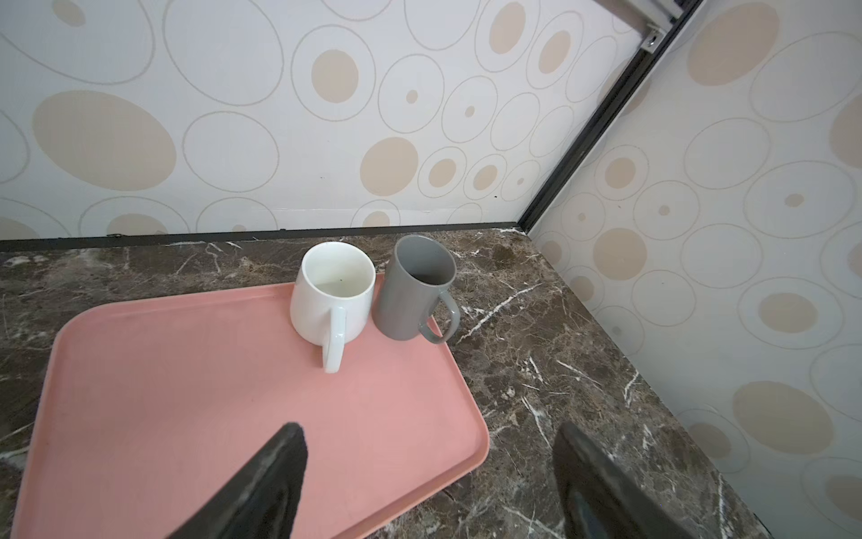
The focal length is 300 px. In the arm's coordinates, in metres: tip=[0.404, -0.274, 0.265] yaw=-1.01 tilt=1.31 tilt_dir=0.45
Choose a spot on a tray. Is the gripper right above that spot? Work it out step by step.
Tray: pixel (186, 373)
Where the gripper would land: below the image
Gap right in the image ≈ -0.150 m
Gap up in the image ≈ 0.120 m
Image right, in the arm's axes = (cos(yaw), sin(yaw)) = (cos(-1.01), sin(-1.01)) = (0.532, -0.847)
Image up, in the arm's axes = (-sin(yaw), cos(yaw)) = (0.847, 0.532)
Move = gap right × image right + gap up × image up = -0.150 × (0.532, -0.847) + 0.120 × (0.847, 0.532) = (0.022, 0.191) m
New position = tip + move = (0.404, -0.274) + (0.022, 0.191) = (0.426, -0.083) m
Length of the move = √(0.022² + 0.191²) = 0.192 m
Lined up (within 0.02 m)? 0.192 ≥ 0.02, so no
